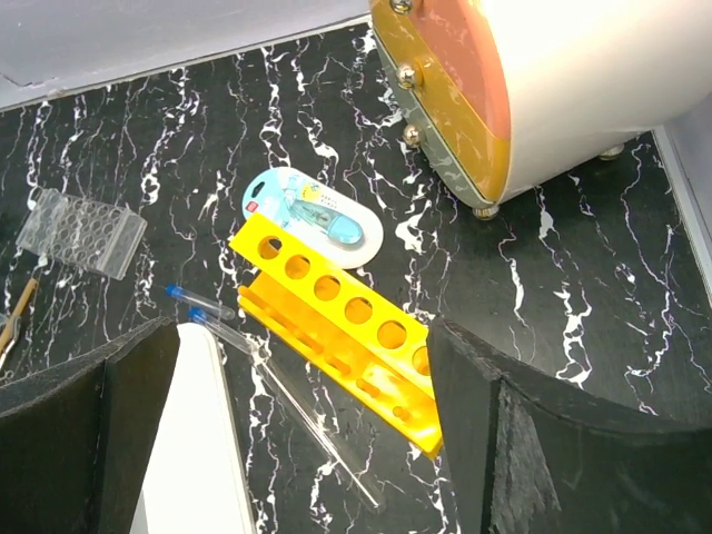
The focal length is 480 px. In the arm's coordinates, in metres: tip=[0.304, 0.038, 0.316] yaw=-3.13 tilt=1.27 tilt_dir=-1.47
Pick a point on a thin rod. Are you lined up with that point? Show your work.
Thin rod: at (308, 417)
Where the gripper would land if it went straight down: (404, 416)
Offset right in the image ≈ -0.089 m
Offset up in the image ≈ 0.003 m
Image right, in the arm's axes = (cos(yaw), sin(yaw)) = (cos(-3.13), sin(-3.13)) = (-1.000, -0.012)
Image up, in the arm's axes = (-sin(yaw), cos(yaw)) = (0.012, -1.000)
Move = offset right × image right + offset up × image up = -0.089 × (-1.000, -0.012) + 0.003 × (0.012, -1.000) = (0.089, -0.002) m
New position = tip + move = (0.304, 0.038) + (0.089, -0.002) = (0.393, 0.036) m
Distance to move = √(0.089² + (-0.002)²) = 0.089 m
Lined up (within 0.02 m)? 0.089 ≥ 0.02, so no
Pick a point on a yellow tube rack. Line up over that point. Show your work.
Yellow tube rack: at (343, 317)
Where the gripper would land if it went straight down: (404, 416)
Offset right in the image ≈ -0.033 m
Offset up in the image ≈ 0.067 m
Image right, in the arm's axes = (cos(yaw), sin(yaw)) = (cos(-3.13), sin(-3.13)) = (-1.000, -0.012)
Image up, in the arm's axes = (-sin(yaw), cos(yaw)) = (0.012, -1.000)
Move = offset right × image right + offset up × image up = -0.033 × (-1.000, -0.012) + 0.067 × (0.012, -1.000) = (0.034, -0.067) m
New position = tip + move = (0.304, 0.038) + (0.034, -0.067) = (0.338, -0.029) m
Distance to move = √(0.034² + (-0.067)²) = 0.075 m
Lined up already (within 0.02 m)? 0.075 ≥ 0.02, so no
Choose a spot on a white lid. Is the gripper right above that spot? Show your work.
White lid: at (198, 446)
Where the gripper would land if it went straight down: (404, 416)
Offset right in the image ≈ -0.190 m
Offset up in the image ≈ -0.021 m
Image right, in the arm's axes = (cos(yaw), sin(yaw)) = (cos(-3.13), sin(-3.13)) = (-1.000, -0.012)
Image up, in the arm's axes = (-sin(yaw), cos(yaw)) = (0.012, -1.000)
Move = offset right × image right + offset up × image up = -0.190 × (-1.000, -0.012) + (-0.021) × (0.012, -1.000) = (0.190, 0.023) m
New position = tip + move = (0.304, 0.038) + (0.190, 0.023) = (0.494, 0.061) m
Distance to move = √(0.190² + 0.023²) = 0.191 m
Lined up (within 0.02 m)? 0.191 ≥ 0.02, so no
